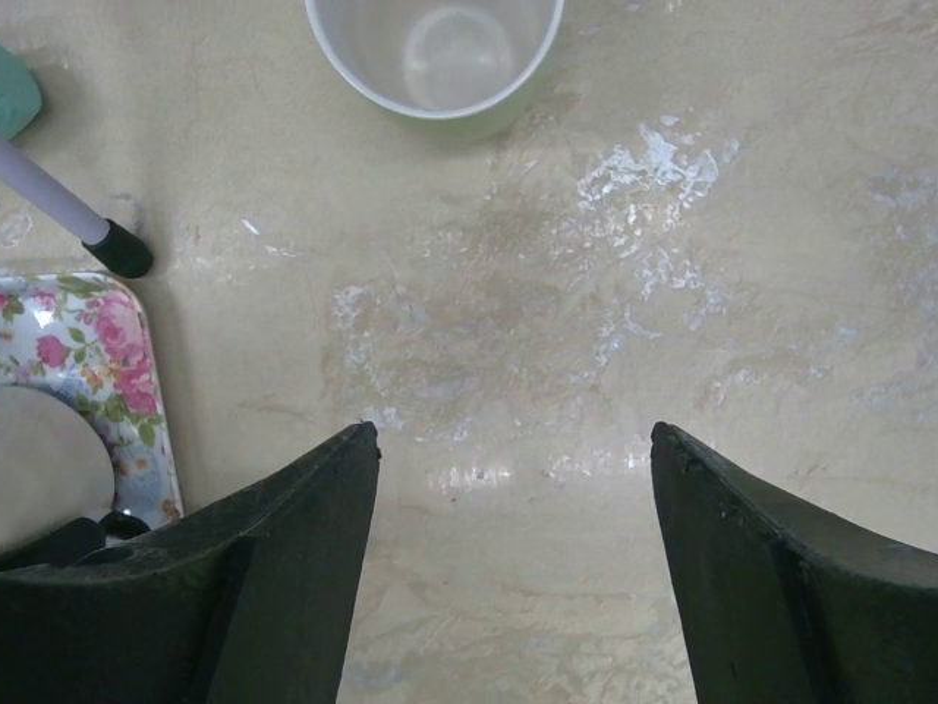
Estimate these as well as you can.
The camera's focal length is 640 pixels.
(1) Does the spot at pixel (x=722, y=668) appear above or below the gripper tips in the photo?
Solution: below
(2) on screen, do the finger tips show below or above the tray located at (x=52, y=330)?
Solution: below
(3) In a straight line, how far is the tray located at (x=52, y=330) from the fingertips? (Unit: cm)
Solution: 27.7 cm
